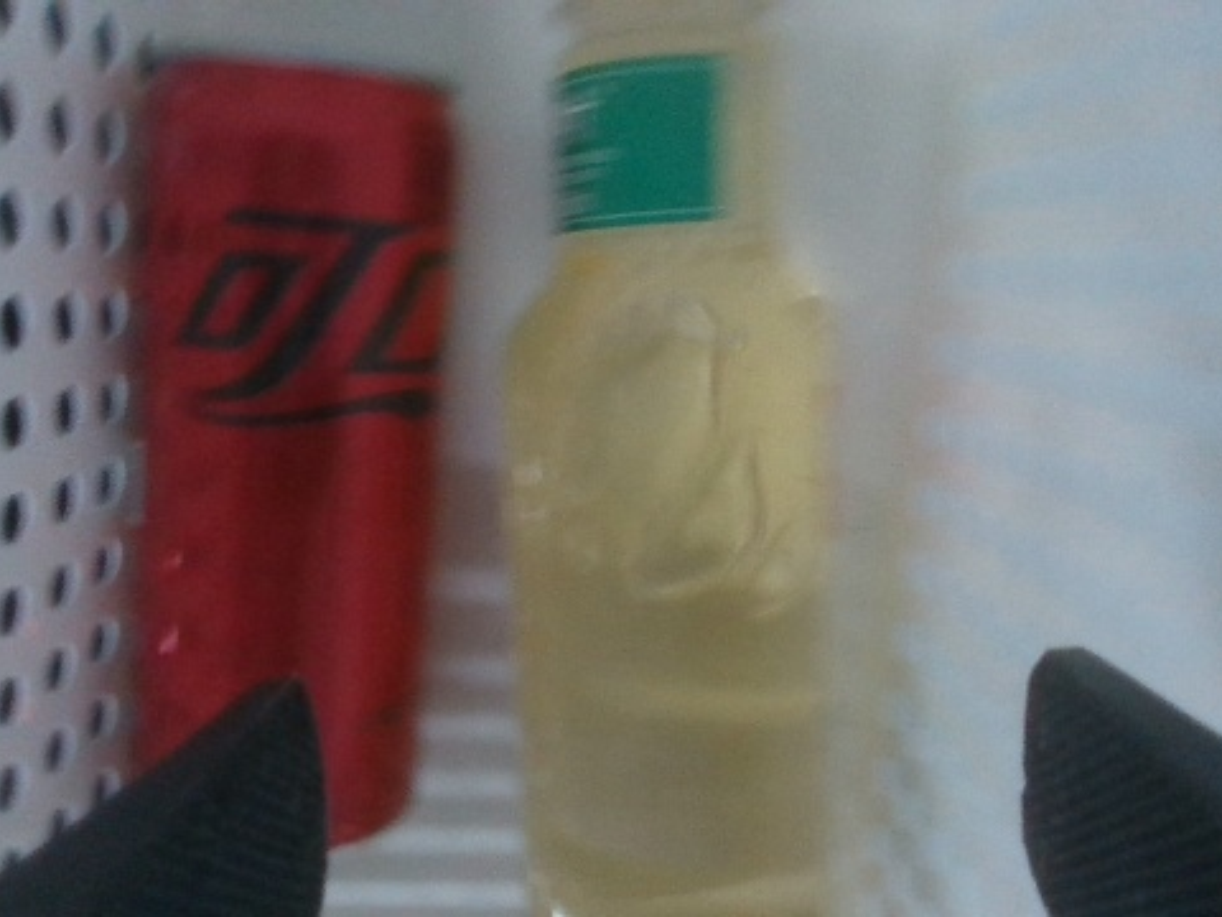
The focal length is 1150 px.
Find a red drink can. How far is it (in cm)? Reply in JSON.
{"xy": [291, 436], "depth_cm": 20.9}
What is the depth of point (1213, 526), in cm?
26.8
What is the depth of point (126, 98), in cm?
20.7
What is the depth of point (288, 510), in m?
0.211
